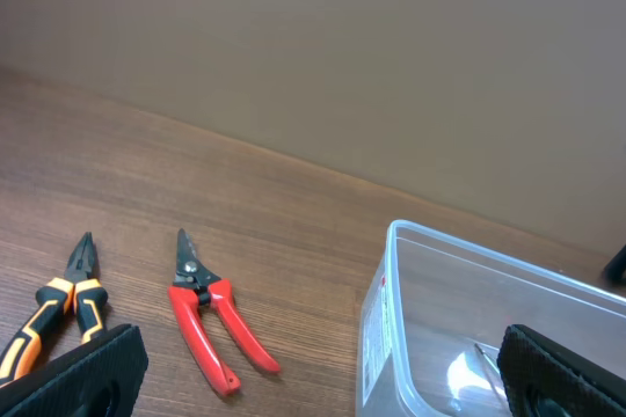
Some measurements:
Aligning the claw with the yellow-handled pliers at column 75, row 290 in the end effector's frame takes 174 millimeters left and 93 millimeters down.
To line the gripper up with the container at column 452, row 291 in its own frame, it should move 118 millimeters right and 150 millimeters down.
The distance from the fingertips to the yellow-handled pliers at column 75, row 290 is 241 millimeters.
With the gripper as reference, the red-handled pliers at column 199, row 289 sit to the left.
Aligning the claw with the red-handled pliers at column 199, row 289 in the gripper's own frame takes 103 millimeters left and 122 millimeters down.
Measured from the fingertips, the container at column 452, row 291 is 284 millimeters away.
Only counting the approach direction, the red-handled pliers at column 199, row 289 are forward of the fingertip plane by 178 millimeters.
